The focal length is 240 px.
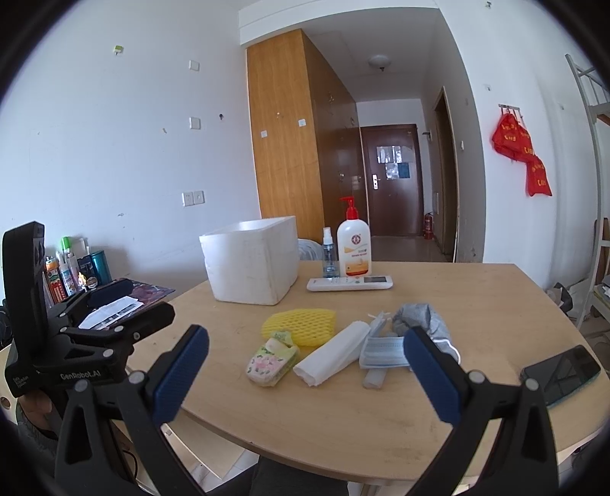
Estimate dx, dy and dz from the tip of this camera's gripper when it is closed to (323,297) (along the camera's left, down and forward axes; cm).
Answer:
(-3.6, 4.3, 36.7)

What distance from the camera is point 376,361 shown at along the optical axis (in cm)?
25.2

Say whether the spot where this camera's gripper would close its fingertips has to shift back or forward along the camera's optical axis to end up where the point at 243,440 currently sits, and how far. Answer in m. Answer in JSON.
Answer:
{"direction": "forward", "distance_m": 0.054}

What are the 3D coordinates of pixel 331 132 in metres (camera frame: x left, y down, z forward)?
(-0.249, -1.249, 2.047)

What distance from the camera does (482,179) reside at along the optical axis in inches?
49.07

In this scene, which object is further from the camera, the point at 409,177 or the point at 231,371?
the point at 409,177

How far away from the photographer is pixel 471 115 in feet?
3.77

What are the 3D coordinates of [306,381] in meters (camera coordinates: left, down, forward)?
(-0.001, 0.149, 0.259)

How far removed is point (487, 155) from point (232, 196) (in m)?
1.92

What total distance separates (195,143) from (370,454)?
1675 millimetres

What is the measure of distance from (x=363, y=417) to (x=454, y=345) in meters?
0.18

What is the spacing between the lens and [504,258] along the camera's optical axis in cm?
127.1

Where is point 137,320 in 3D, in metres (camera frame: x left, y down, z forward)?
(0.113, 0.041, 0.122)

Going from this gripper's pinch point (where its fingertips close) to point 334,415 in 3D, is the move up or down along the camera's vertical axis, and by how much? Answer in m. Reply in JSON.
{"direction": "down", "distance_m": 0.131}

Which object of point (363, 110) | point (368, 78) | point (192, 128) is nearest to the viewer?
point (192, 128)

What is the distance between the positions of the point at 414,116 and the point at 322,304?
13.944 ft

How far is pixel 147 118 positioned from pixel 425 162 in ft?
13.14

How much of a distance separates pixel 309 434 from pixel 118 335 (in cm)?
19.6

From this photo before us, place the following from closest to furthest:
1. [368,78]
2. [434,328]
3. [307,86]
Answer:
[434,328] < [307,86] < [368,78]

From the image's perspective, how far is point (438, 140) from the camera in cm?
242.3

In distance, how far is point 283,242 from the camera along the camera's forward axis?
512 millimetres

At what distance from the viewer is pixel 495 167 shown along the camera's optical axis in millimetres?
1116

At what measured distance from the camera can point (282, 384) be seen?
0.869ft

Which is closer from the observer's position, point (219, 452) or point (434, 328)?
point (434, 328)

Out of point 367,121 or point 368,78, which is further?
point 367,121

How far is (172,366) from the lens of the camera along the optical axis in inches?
2.79

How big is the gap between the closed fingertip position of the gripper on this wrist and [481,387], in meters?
0.10
